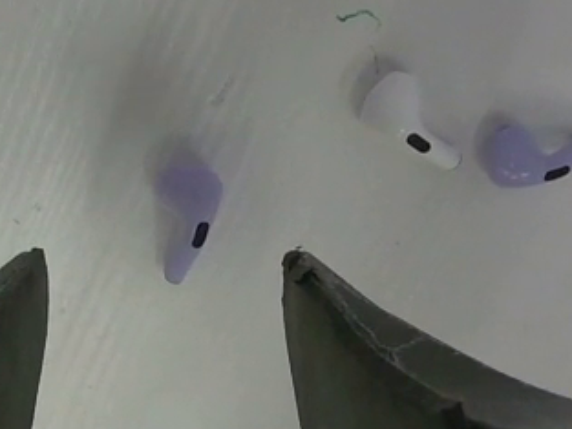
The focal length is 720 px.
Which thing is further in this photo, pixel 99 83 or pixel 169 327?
pixel 169 327

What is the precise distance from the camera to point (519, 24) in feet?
0.61

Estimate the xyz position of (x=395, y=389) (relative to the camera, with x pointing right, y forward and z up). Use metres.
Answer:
(0.012, 0.083, -0.019)

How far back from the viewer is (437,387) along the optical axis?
8.4 cm

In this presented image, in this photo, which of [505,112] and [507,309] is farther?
[507,309]

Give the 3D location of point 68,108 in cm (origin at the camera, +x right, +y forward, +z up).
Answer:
(-5.2, 16.4, 2.5)

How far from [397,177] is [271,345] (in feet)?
0.19

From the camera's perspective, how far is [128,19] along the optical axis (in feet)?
0.52

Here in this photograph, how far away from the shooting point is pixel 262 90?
0.574 ft

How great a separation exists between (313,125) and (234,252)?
3.9cm

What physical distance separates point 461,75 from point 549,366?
9.9cm

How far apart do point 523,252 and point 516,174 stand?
33 millimetres

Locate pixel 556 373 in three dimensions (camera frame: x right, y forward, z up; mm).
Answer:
(81, 235, -48)

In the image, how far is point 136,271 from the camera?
0.606 feet

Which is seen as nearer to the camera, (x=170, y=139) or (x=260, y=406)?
(x=170, y=139)

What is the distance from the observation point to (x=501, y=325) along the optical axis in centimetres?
22.2

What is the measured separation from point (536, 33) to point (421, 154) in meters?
0.04

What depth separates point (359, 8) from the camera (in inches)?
6.81

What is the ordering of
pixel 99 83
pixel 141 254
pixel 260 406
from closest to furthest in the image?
pixel 99 83, pixel 141 254, pixel 260 406

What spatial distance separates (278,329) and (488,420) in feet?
0.45

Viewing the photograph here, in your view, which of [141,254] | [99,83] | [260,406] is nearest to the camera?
[99,83]

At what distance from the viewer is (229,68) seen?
170mm

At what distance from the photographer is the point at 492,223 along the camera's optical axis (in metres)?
0.21
